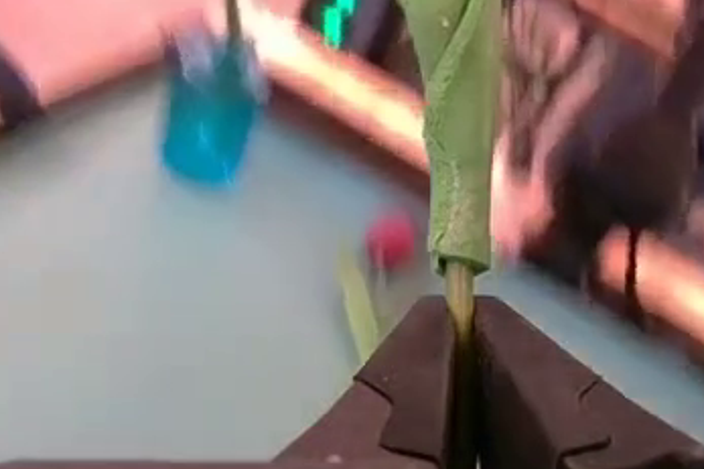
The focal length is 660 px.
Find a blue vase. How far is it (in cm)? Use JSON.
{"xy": [216, 72], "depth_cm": 44.1}
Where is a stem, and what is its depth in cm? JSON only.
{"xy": [459, 275], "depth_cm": 10.0}
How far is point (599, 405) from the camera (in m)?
0.07
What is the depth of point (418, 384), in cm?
7.2
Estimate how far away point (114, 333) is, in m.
0.36
